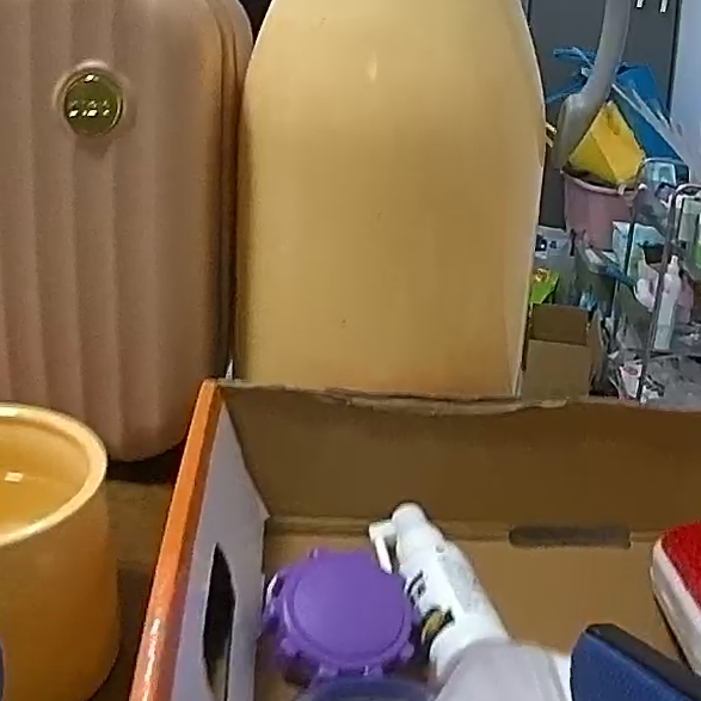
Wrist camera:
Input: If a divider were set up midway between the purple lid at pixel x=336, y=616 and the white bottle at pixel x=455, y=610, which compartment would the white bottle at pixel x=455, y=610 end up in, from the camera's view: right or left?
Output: right
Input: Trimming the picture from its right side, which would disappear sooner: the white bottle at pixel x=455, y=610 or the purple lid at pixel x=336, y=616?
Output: the white bottle
